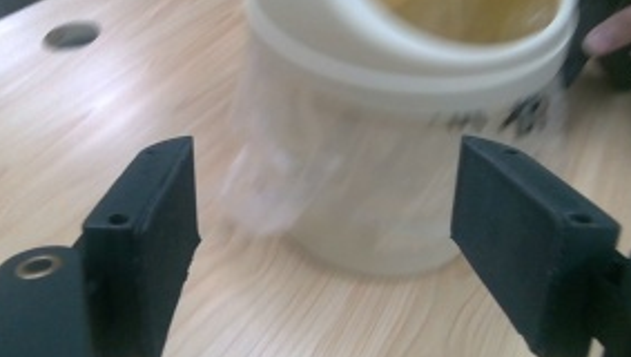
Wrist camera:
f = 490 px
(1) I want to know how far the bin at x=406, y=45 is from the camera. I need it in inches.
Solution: The camera is 6.3 inches from the bin at x=406, y=45.
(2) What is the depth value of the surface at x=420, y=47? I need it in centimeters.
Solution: Roughly 16.1 centimeters from the viewpoint.
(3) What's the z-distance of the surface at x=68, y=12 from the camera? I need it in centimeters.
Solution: Approximately 45.3 centimeters.
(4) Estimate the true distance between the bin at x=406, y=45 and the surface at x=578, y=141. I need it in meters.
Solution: About 0.245 meters, straight-line.
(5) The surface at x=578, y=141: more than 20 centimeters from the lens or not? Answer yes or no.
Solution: Yes.
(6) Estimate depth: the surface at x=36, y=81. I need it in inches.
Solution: Somewhere near 14.7 inches.
